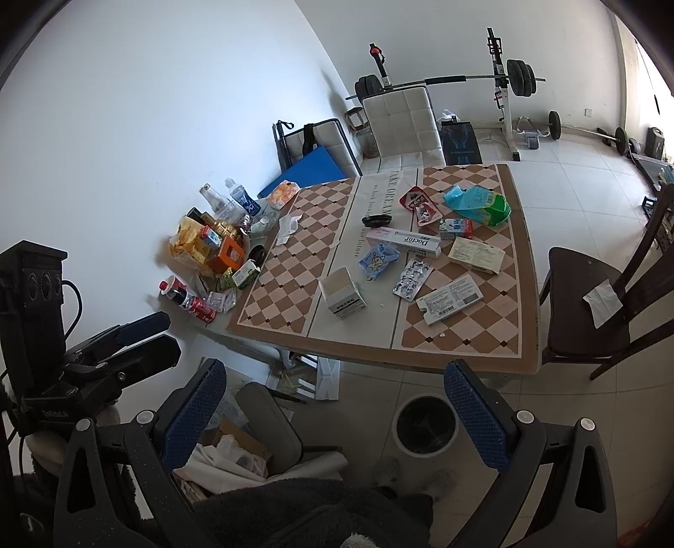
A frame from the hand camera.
Input: what is the distance from camera to pixel (343, 97) minus the distance to pixel (247, 269)
[A] 536 millimetres [B] 2487 millimetres [C] 1155 millimetres [D] 5356 millimetres
Output: C
Input: what is the distance from camera to pixel (306, 98) minus the distance to pixel (177, 114)
[A] 1209 millimetres [B] 773 millimetres
Output: B
Input: what is the distance from camera to pixel (314, 361) minus the distance to pixel (556, 337)
[A] 1302 millimetres [B] 795 millimetres
Output: B
Input: What distance separates pixel (177, 114) from pixel (343, 97)?
[A] 1819 millimetres [B] 2786 millimetres [C] 4269 millimetres
Output: A
Input: Tell me the distance from the camera to pixel (540, 337).
[A] 146 millimetres [B] 245 millimetres [C] 87 millimetres [D] 411 millimetres
Output: D
